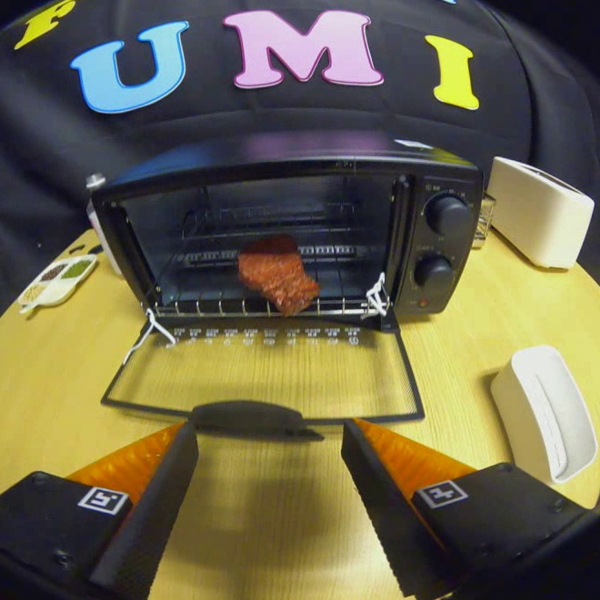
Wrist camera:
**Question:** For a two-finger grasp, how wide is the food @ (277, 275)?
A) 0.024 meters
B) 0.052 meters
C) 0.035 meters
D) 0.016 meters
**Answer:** B

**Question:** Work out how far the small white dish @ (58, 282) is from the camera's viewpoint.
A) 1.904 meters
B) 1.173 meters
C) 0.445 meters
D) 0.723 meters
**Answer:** C

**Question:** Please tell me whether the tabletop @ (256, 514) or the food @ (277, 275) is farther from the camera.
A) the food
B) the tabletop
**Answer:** A

